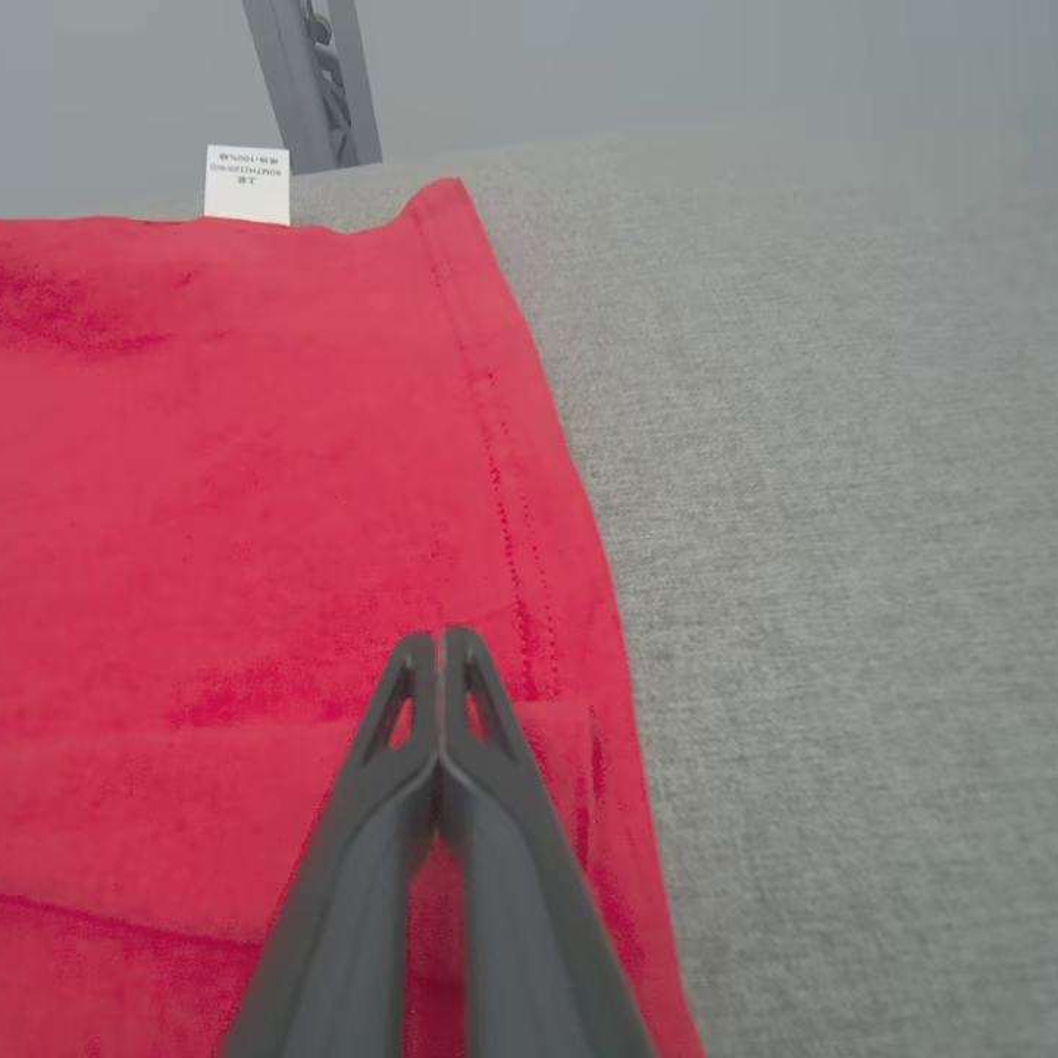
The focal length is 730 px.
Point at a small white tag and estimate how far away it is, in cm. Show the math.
Location: (249, 171)
Edge pixels: (206, 183), (289, 187)
Size in the image = sqrt((289 - 206)^2 + (187 - 183)^2) = 83 px
Physical size: about 2.4 cm
Distance = focal length * physical size / size in the image = 730 * 2.4 / 83 = 21.1 cm
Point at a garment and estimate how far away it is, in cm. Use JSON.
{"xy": [27, 512], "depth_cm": 15.7}
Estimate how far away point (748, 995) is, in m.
0.093
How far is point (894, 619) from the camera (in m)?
0.122
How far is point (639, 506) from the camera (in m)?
0.141
